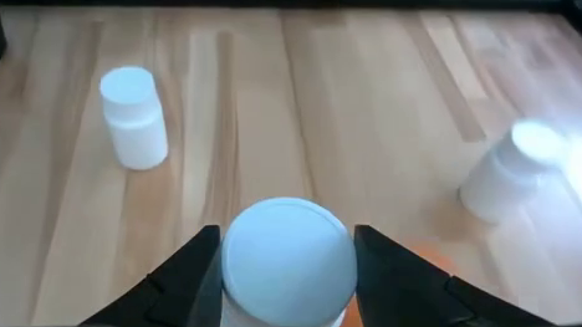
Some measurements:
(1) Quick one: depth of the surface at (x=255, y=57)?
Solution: about 40.5 centimeters
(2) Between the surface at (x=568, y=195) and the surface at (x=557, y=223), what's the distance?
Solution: about 3.4 centimeters
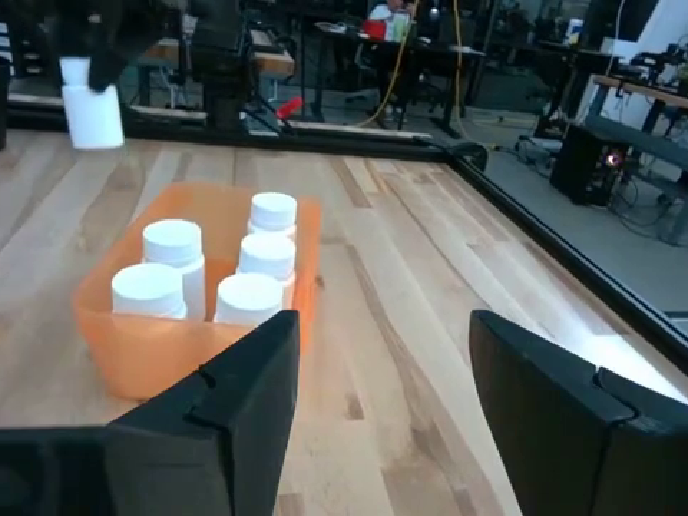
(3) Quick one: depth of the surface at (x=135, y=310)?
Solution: about 24.0 centimeters
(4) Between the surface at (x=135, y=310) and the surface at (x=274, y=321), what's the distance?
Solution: about 17.1 centimeters
